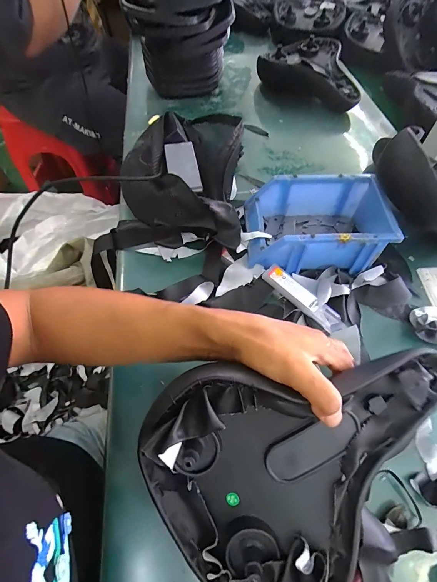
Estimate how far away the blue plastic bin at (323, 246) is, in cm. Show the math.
Edges: (245, 229), (400, 229)
Real span ≈ 21.3 cm
Apparent span = 400 − 245 = 155 px
Focal length ≈ 300 px
Distance = focal length × real span ÷ apparent span = 300 × 21.3 ÷ 155 = 41.2 cm
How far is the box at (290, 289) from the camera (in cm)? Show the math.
Edges: (267, 270), (316, 310)
Real span ≈ 8.2 cm
Apparent span = √((316 − 267)² + (310 − 270)²) = 63 px
Distance = focal length × real span ÷ apparent span = 300 × 8.2 ÷ 63 = 39.0 cm
